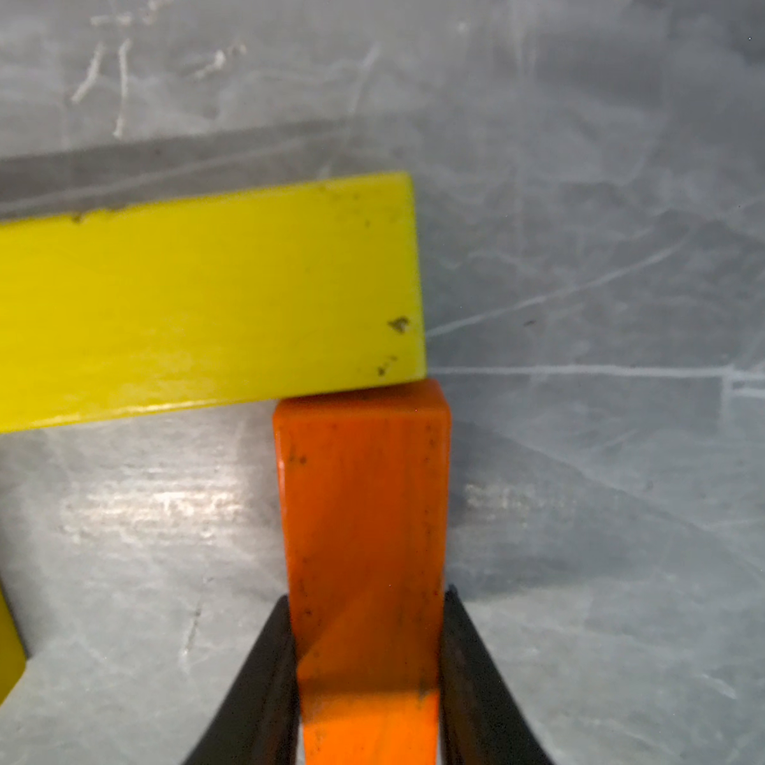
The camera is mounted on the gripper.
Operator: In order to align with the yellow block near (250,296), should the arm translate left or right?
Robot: Confirmed: left.
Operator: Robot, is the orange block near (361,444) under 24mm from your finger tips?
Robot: Nope.
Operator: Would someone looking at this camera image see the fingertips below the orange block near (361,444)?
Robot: Yep.
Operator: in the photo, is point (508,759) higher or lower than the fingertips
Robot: Point (508,759) is lower in the photo.
